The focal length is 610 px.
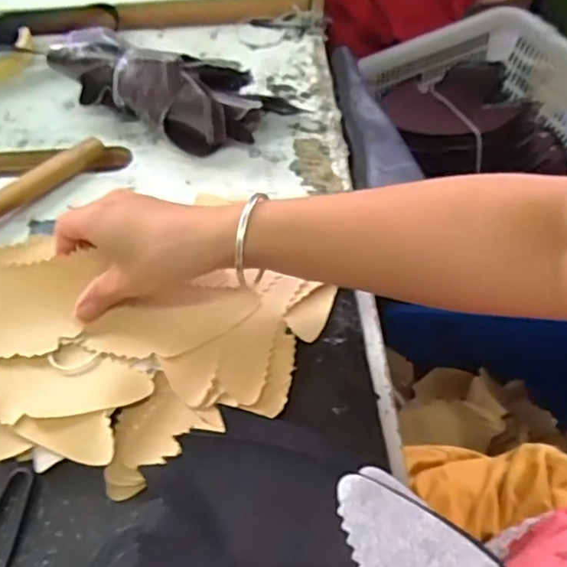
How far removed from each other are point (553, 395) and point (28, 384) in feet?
2.702

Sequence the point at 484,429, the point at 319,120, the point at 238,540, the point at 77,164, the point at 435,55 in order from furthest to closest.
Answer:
the point at 435,55 → the point at 484,429 → the point at 319,120 → the point at 77,164 → the point at 238,540

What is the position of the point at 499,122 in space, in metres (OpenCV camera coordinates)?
(0.277, -0.205, 0.822)

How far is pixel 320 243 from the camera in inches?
13.91

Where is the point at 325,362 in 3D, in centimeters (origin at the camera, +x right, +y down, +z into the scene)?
(2.7, 5.2, 39.8)

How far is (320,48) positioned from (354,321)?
0.337 m

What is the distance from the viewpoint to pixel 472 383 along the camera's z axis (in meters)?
0.853

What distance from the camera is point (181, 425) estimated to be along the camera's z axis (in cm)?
36.1

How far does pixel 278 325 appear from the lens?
15.96 inches

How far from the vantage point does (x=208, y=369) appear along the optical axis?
1.261 ft

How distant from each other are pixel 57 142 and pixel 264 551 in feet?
1.370

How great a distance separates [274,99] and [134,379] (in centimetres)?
31.7

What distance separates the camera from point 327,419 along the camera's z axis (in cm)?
37.8

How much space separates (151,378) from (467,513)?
0.766 ft

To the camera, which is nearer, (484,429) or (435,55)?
(484,429)

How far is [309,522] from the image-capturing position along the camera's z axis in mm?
289

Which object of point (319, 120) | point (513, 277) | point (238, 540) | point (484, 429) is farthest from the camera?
point (484, 429)

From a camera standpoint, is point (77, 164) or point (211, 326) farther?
point (77, 164)

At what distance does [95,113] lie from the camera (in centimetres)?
56.6

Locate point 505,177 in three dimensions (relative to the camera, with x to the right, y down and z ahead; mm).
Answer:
(125, -59, 360)

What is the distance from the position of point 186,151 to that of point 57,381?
253mm

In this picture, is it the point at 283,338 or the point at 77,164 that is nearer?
the point at 283,338

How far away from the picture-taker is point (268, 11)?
653 mm
